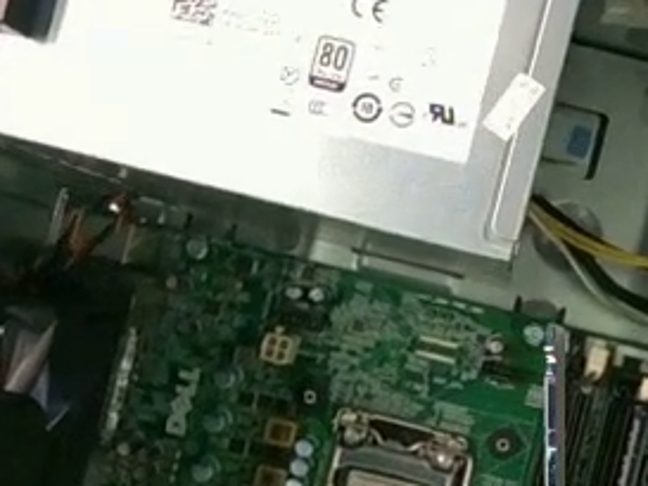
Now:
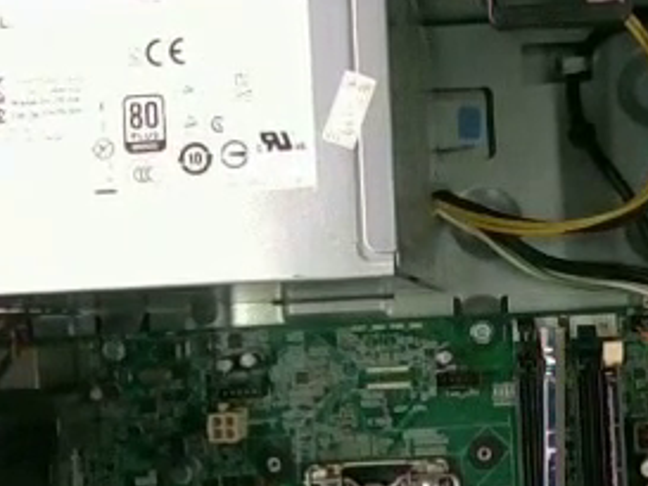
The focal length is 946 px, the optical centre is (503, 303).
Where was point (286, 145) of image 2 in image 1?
[449, 120]
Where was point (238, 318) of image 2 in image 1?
[315, 254]
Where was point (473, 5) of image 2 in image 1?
[621, 38]
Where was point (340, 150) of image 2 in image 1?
[495, 139]
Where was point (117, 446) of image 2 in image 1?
[172, 336]
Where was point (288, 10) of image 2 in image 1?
[487, 4]
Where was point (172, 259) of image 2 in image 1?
[319, 188]
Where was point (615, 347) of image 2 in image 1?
out of view
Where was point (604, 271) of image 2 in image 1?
out of view
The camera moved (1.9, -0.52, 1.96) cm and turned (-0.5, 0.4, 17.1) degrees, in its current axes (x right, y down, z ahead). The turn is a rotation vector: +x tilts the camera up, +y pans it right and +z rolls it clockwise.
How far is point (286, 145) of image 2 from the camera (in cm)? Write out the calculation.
Same point in image 1: (449, 120)
Lens distortion: small
With the camera's turn undone = (449, 120) rotated by (0.5, -0.4, -17.1) degrees = (390, 136)
Shift in x = 390 - 286 = 104 px
Pixels from centre = 390 - 503 = -113 px
Depth = (focal length * move right - pixels from centre * move ahead) / shift = (946 * 1.9 - (-113) * 1.96) / 104 = (1797.4 - (-221.48)) / 104 = 2018.88 / 104 = 19.4 cm
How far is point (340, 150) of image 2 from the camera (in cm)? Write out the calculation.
Same point in image 1: (495, 139)
Lens distortion: small
With the camera's turn undone = (495, 139) rotated by (0.5, -0.4, -17.1) degrees = (439, 141)
Shift in x = 439 - 340 = 99 px
Pixels from centre = 439 - 503 = -64 px
Depth = (focal length * move right - pixels from centre * move ahead) / shift = (946 * 1.9 - (-64) * 1.96) / 99 = (1797.4 - (-125.44)) / 99 = 1922.84 / 99 = 19.4 cm
